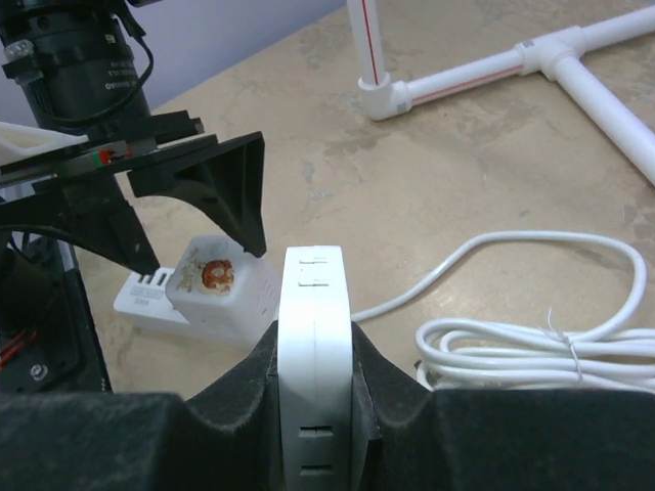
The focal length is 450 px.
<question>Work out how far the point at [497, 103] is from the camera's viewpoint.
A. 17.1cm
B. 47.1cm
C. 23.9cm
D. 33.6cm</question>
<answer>B. 47.1cm</answer>
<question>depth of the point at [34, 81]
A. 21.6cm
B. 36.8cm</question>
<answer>A. 21.6cm</answer>
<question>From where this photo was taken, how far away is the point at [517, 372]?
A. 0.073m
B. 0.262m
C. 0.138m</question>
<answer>B. 0.262m</answer>
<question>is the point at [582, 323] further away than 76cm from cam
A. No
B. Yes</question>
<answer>A. No</answer>
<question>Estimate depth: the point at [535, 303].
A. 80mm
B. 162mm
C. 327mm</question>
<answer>C. 327mm</answer>
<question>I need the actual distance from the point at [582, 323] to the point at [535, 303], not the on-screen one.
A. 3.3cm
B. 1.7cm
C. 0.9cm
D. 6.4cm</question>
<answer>A. 3.3cm</answer>
